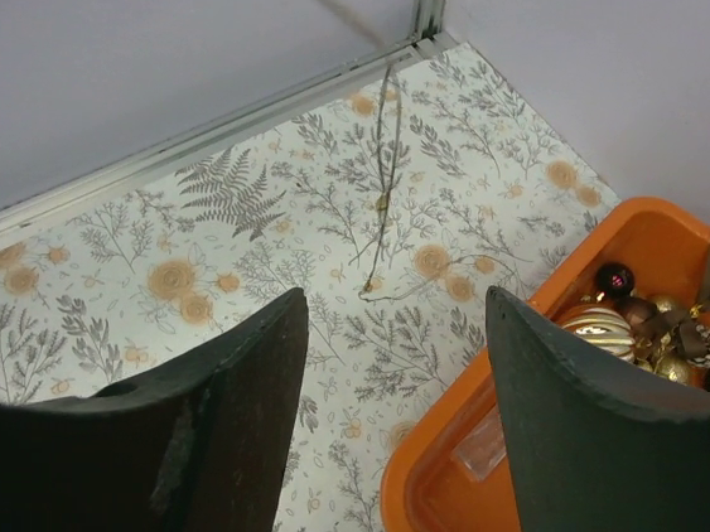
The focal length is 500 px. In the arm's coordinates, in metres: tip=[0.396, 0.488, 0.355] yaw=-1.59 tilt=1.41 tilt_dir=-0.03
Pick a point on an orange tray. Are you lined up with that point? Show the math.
Orange tray: at (433, 494)
Spot straight below the gripper: (363, 451)
Gap right in the picture ≈ 0.060 m
Gap up in the picture ≈ -0.034 m
Picture right, in the arm's axes = (cos(yaw), sin(yaw)) = (cos(-1.59), sin(-1.59)) = (-0.019, -1.000)
Picture up, in the arm's axes = (-sin(yaw), cos(yaw)) = (1.000, -0.019)
Move = gap right × picture right + gap up × picture up = 0.060 × (-0.019, -1.000) + (-0.034) × (1.000, -0.019) = (-0.035, -0.059) m
New position = tip + move = (0.396, 0.488) + (-0.035, -0.059) = (0.361, 0.429) m
Distance to move = √((-0.035)² + (-0.059)²) = 0.069 m
Lined up (within 0.02 m)? 0.069 ≥ 0.02, so no
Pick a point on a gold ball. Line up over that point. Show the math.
Gold ball: at (674, 368)
Spot straight below the gripper: (363, 451)
Gap right in the picture ≈ 0.282 m
Gap up in the picture ≈ 0.066 m
Picture right, in the arm's axes = (cos(yaw), sin(yaw)) = (cos(-1.59), sin(-1.59)) = (-0.019, -1.000)
Picture up, in the arm's axes = (-sin(yaw), cos(yaw)) = (1.000, -0.019)
Move = gap right × picture right + gap up × picture up = 0.282 × (-0.019, -1.000) + 0.066 × (1.000, -0.019) = (0.061, -0.283) m
New position = tip + move = (0.396, 0.488) + (0.061, -0.283) = (0.457, 0.205) m
Distance to move = √(0.061² + (-0.283)²) = 0.289 m
Lined up already (within 0.02 m)? 0.289 ≥ 0.02, so no
